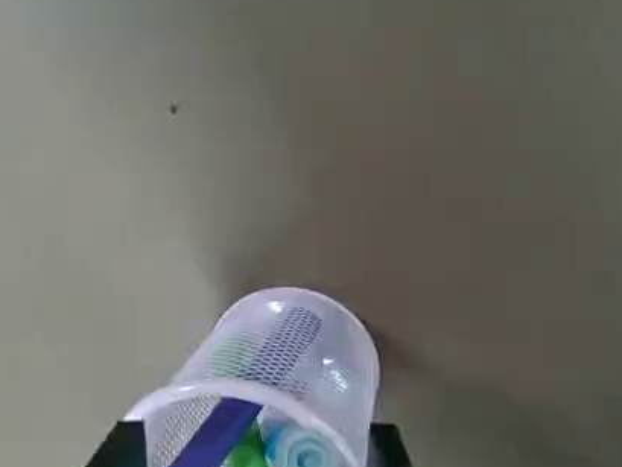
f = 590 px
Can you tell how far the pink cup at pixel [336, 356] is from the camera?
The depth of the pink cup at pixel [336, 356] is 0.220 meters.
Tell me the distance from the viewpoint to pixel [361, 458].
From the lens, pixel [361, 458] is about 0.181 meters away.
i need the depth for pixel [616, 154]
The picture puts pixel [616, 154] at a depth of 0.230 meters.
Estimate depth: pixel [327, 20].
Seen from the camera, pixel [327, 20] lies at a depth of 0.235 meters.
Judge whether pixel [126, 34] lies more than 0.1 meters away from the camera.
Yep
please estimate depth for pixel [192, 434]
Seen from the camera, pixel [192, 434] lies at a depth of 0.220 meters.
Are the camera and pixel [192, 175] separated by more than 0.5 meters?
Nope
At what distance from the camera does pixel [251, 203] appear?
Pixel [251, 203] appears at a camera distance of 0.260 meters.
